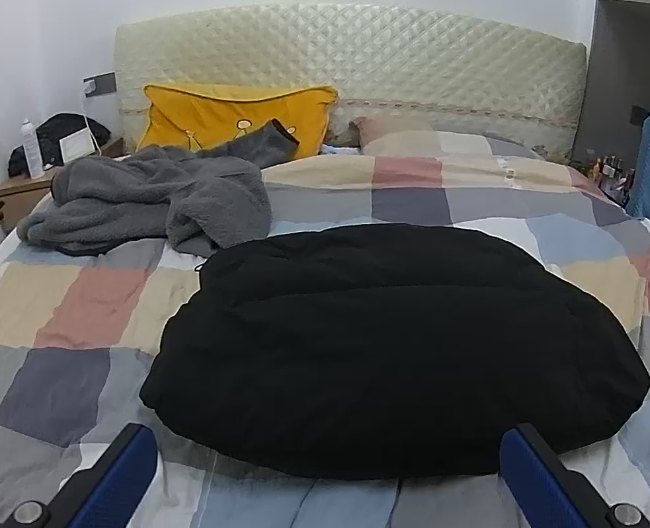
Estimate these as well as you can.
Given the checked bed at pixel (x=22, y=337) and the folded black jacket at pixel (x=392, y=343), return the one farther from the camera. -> The checked bed
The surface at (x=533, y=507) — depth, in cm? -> 8.1 cm
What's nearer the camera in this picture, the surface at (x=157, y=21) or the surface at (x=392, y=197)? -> The surface at (x=392, y=197)
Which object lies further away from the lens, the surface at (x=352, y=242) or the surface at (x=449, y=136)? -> The surface at (x=449, y=136)
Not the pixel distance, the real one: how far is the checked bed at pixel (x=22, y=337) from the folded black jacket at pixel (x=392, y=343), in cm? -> 60.6 cm
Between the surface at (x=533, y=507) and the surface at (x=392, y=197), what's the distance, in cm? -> 90.3 cm
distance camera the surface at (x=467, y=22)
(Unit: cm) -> 117.3 cm
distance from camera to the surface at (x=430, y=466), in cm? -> 33.8 cm
